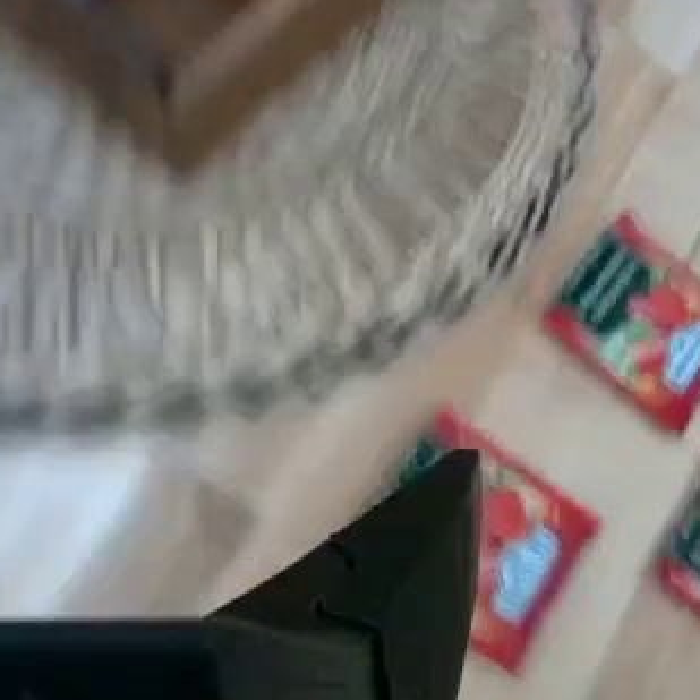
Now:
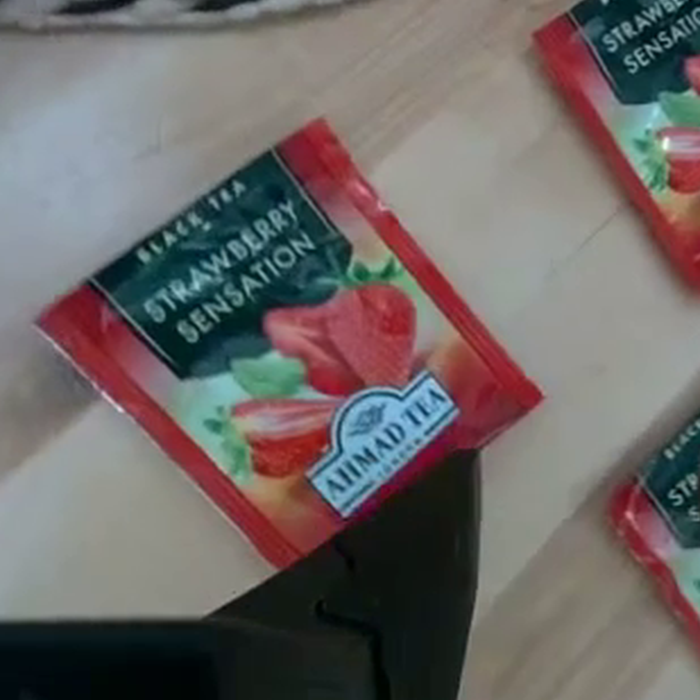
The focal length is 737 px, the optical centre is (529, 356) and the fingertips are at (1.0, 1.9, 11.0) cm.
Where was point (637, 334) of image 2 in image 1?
[645, 467]
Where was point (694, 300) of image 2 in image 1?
[671, 437]
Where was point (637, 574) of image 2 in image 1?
[687, 612]
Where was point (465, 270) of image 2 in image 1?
[540, 462]
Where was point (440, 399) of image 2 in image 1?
[547, 537]
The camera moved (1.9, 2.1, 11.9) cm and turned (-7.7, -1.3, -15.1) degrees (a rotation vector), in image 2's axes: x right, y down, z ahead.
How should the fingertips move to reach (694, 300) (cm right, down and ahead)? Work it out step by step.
In image 1: (671, 437)
Lens distortion: small
With the camera's turn undone = (671, 437) rotated by (7.7, 1.3, 15.1) degrees = (674, 375)
Parallax in y = 375 - 300 = 75 px
Pixels from centre = 375 - 356 = 19 px
Depth = (focal length * move down - pixels from centre * move ahead) / parallax = (737 * 2.1 - 19 * 11.9) / 75 = (1547.7 - 226.1) / 75 = 1321.6 / 75 = 17.6 cm
Right of the camera = (x - centre x) * depth / focal length = (694 - 529) * 17.6 / 737 = 3.9 cm
Down from the camera = (y - centre y) * depth / focal length = (300 - 356) * 17.6 / 737 = -1.3 cm
Offset = (right, down, depth) - fingertips = (3.9, -1.3, 17.6) - (1.0, 1.9, 11.0) = (2.9, -3.2, 6.6) cm
If I closed now, would that point be between the fingertips? no
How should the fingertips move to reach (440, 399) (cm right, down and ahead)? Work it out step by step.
In image 1: (547, 537)
Lens distortion: small
With the camera's turn undone = (547, 537) rotated by (7.7, 1.3, 15.1) degrees = (529, 437)
Parallax in x = 529 - 440 = 89 px
Pixels from centre = 529 - 529 = 0 px
Depth = (focal length * move right - pixels from centre * move ahead) / parallax = (737 * 1.9 - 0 * 11.9) / 89 = (1400.3 - 0) / 89 = 1400.3 / 89 = 15.7 cm
Right of the camera = (x - centre x) * depth / focal length = (440 - 529) * 15.7 / 737 = -1.9 cm
Down from the camera = (y - centre y) * depth / focal length = (399 - 356) * 15.7 / 737 = 0.9 cm
Offset = (right, down, depth) - fingertips = (-1.9, 0.9, 15.7) - (1.0, 1.9, 11.0) = (-2.9, -1.0, 4.7) cm
If I closed now, would that point be between the fingertips? no
